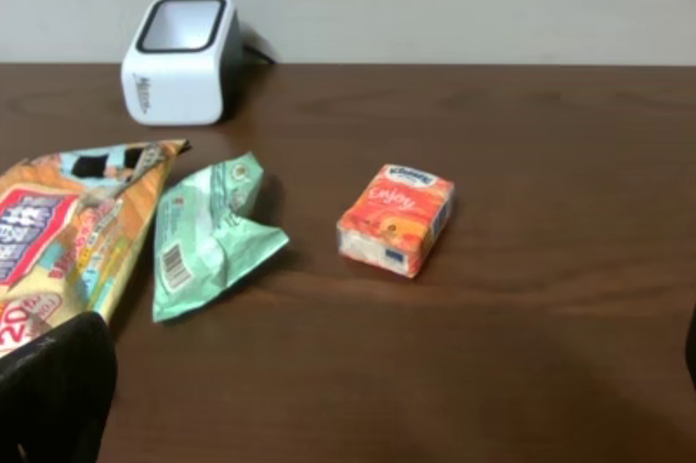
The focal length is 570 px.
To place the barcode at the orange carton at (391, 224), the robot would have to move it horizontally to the right in the image.
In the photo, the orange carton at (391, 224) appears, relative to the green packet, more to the right.
